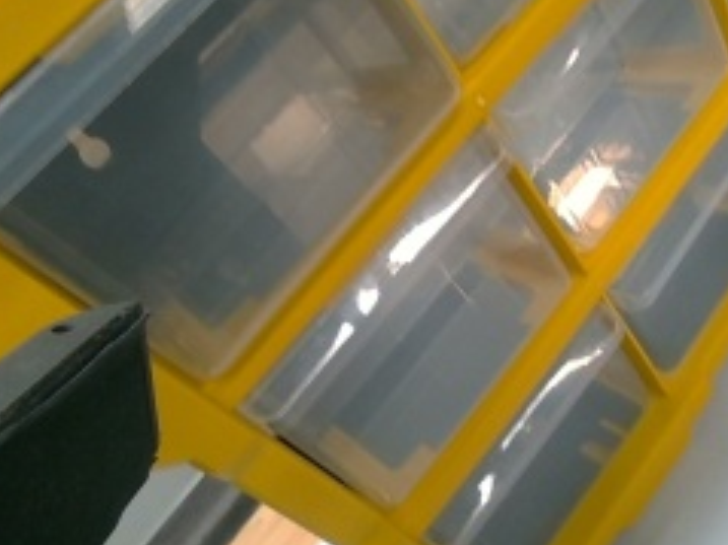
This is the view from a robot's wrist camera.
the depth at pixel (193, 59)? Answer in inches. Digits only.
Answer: 6.3
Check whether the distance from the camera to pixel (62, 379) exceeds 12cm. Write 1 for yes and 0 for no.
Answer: 0
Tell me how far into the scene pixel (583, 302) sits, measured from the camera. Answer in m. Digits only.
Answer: 0.253
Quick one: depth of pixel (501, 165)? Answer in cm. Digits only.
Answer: 20.9
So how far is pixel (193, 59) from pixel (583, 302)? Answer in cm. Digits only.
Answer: 16.8
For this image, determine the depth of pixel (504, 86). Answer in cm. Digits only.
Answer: 20.9
